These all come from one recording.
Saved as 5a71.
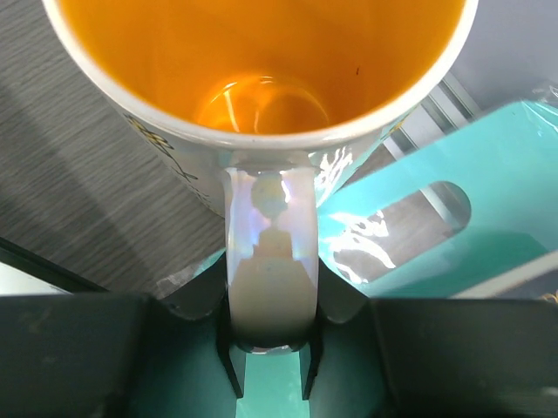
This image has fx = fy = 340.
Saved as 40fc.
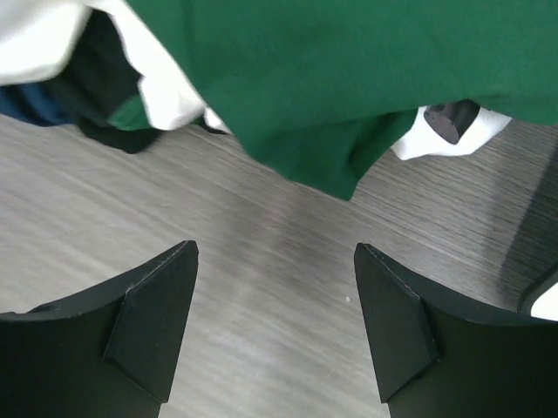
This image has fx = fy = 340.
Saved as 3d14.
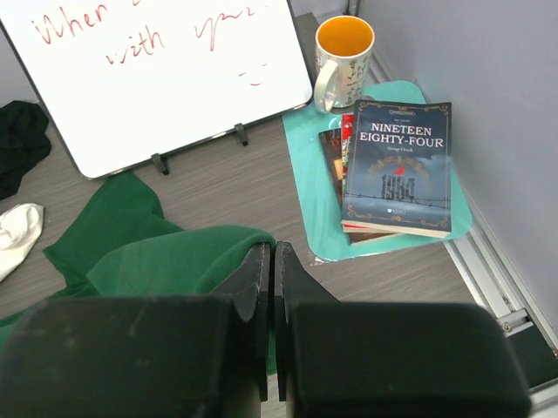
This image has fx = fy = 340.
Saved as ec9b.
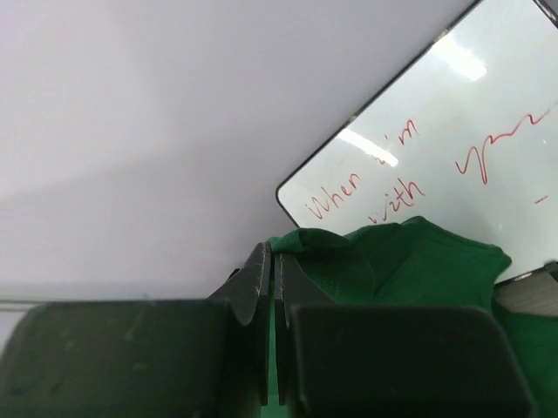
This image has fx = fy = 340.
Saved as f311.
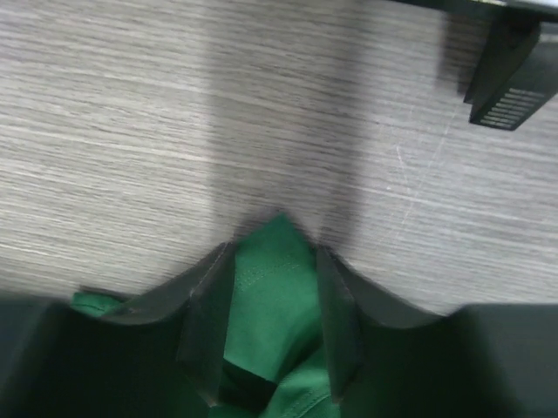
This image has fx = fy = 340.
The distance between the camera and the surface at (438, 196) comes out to 13 cm.
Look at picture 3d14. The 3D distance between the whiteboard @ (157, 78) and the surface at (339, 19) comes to 30 cm.
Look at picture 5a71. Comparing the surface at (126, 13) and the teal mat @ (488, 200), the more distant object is the teal mat @ (488, 200).
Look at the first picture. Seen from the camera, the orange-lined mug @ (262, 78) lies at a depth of 17 cm.
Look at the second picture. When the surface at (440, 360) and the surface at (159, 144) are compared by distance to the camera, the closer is the surface at (440, 360).
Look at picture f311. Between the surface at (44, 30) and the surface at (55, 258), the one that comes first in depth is the surface at (44, 30).
